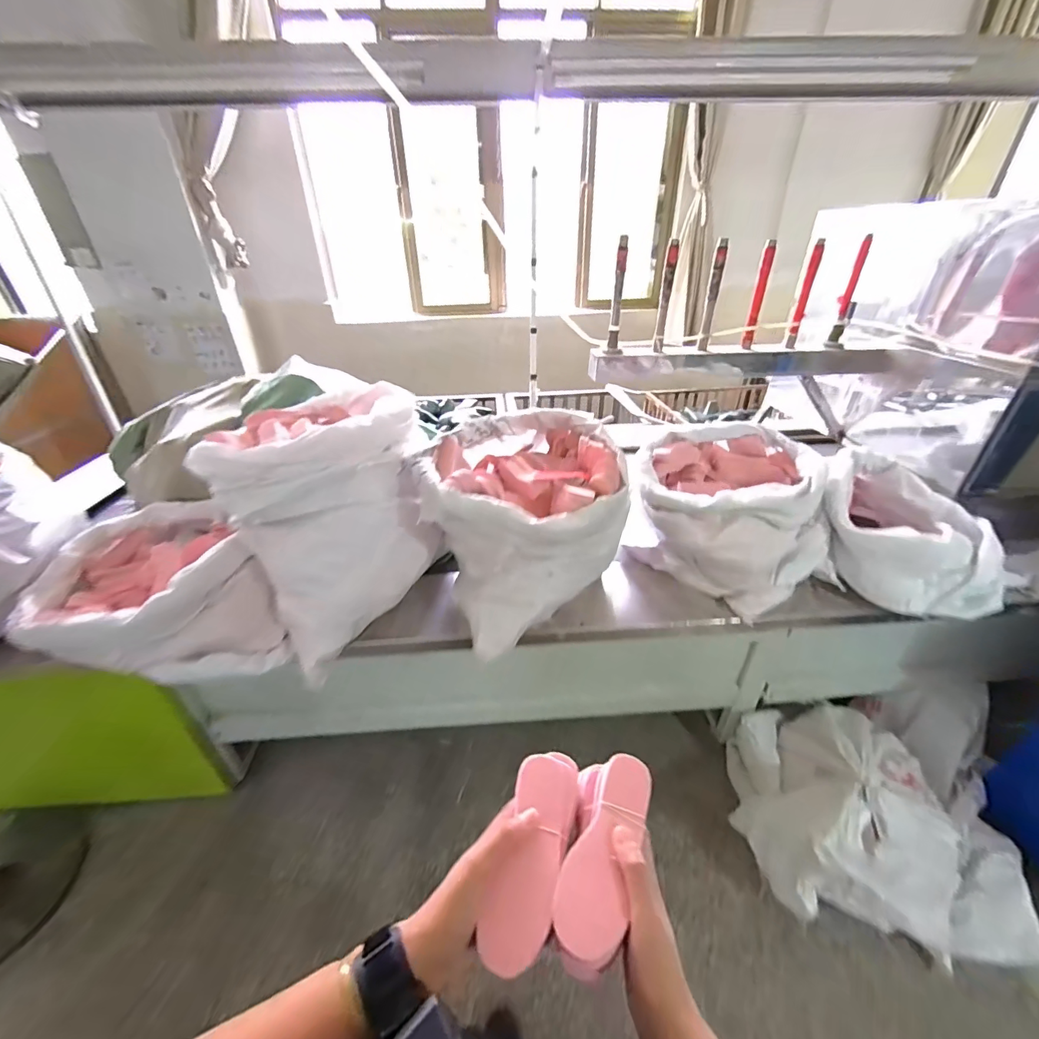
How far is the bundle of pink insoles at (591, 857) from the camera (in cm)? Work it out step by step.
Endpoints: (617, 753), (580, 978)
Actual size: about 20.0 cm
Size in pixels = sqrt((617 - 580)^2 + (978 - 753)^2) = 228 px
Focal length: about 440 px
Distance = focal length * actual size / size in pixels = 440 * 20.0 / 228 = 38.6 cm
